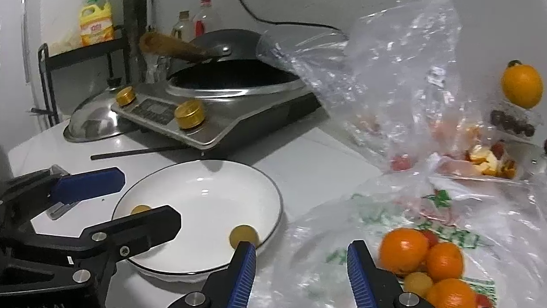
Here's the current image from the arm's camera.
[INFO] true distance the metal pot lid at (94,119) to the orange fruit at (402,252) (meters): 0.66
